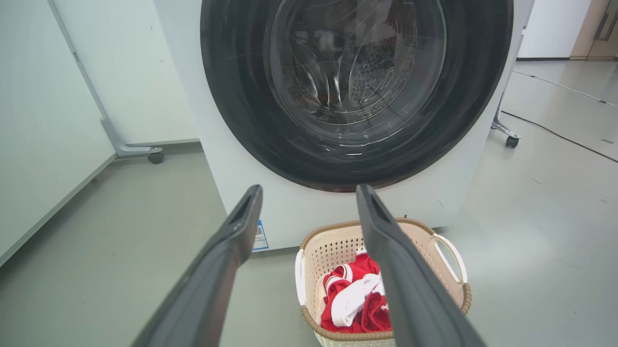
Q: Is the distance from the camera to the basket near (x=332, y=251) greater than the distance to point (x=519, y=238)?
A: No.
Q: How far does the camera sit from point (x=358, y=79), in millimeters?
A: 455 mm.
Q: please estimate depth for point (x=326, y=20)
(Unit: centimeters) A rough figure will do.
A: 38 cm.
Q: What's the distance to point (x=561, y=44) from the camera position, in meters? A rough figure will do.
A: 2.08 m.
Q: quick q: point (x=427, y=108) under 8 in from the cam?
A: No.
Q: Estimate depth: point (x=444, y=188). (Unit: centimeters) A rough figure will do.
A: 56 cm.
